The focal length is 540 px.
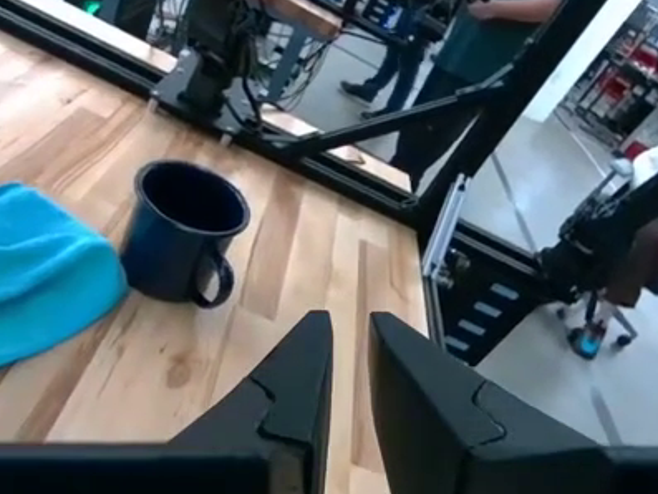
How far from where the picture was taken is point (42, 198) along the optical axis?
45.8 cm

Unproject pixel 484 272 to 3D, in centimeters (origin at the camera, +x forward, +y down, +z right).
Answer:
(83.3, 3.9, 23.8)

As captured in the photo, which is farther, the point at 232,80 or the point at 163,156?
the point at 232,80

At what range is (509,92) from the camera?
692 mm

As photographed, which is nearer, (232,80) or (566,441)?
(566,441)

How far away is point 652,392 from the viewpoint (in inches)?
102.58

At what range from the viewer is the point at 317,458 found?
6.5 cm

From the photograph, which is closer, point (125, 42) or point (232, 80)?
point (232, 80)

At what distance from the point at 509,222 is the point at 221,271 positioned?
2.936 metres

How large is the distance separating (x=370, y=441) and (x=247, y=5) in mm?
521

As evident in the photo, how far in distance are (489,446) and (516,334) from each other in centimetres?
253.5

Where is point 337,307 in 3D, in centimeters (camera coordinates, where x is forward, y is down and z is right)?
(58.2, 6.5, 0.8)

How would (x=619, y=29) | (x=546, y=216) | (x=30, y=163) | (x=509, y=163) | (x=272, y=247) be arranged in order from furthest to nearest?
1. (x=619, y=29)
2. (x=509, y=163)
3. (x=546, y=216)
4. (x=272, y=247)
5. (x=30, y=163)

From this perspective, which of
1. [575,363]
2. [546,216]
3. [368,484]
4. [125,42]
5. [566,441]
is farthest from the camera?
[546,216]

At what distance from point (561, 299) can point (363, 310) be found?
16.64 inches

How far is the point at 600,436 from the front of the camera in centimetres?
213.8

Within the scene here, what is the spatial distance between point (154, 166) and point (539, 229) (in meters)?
3.146

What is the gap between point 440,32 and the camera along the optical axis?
1.532 meters

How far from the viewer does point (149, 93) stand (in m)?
0.715

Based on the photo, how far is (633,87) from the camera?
4855 mm

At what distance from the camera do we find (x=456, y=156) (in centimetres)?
74.7

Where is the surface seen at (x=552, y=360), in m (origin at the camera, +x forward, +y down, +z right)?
(2.407, 0.502, 0.988)

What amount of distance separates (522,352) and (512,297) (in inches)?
64.73
